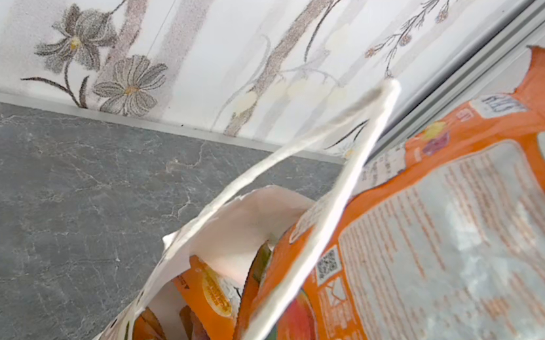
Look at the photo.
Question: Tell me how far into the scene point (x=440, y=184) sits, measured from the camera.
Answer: Depth: 166 mm.

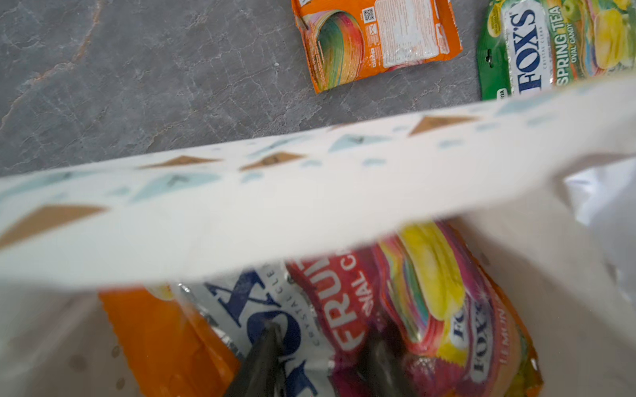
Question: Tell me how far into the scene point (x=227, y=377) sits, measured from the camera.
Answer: Depth: 91 mm.

